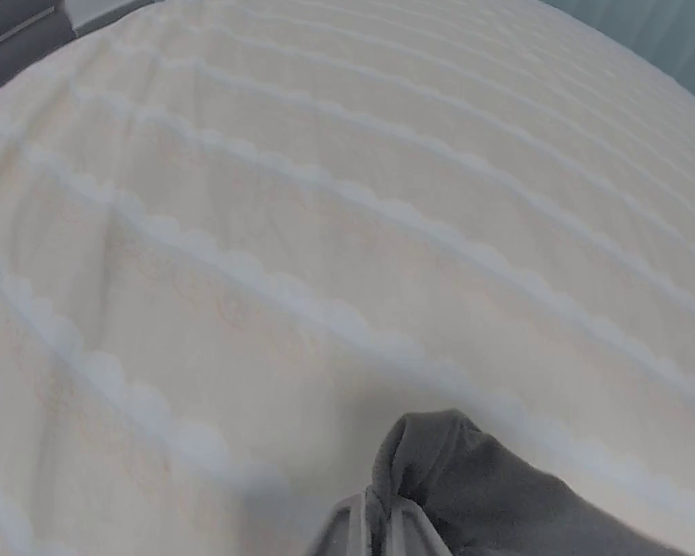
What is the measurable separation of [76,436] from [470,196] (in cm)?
24.4

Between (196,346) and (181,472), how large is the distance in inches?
2.07

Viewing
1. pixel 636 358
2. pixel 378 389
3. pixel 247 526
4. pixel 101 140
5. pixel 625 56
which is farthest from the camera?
pixel 625 56

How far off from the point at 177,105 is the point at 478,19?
1.532 feet

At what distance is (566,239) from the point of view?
0.685 ft

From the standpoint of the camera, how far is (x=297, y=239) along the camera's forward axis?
182 millimetres

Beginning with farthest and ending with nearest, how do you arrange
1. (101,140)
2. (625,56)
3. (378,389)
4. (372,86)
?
(625,56) → (372,86) → (101,140) → (378,389)

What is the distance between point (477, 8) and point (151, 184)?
1.961 ft

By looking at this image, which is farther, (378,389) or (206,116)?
(206,116)

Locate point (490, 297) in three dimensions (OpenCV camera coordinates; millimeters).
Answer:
(74, 9, 175)

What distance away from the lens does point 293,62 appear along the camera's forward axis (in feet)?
0.95

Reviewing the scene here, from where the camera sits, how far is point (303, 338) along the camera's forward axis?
152 mm

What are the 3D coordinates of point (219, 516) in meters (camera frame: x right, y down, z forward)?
(-0.049, 0.086, 0.110)

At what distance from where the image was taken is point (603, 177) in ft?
0.85

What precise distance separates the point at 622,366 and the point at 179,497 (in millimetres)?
229

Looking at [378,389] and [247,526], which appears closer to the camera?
[247,526]

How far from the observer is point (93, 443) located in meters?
0.12

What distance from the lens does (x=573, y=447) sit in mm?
135

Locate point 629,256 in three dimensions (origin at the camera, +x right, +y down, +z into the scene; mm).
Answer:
(203, -21, 212)

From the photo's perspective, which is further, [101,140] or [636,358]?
[101,140]

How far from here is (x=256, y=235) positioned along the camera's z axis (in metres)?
0.18

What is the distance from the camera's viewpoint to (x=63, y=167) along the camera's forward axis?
19.6 centimetres

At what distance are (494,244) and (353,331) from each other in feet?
0.33
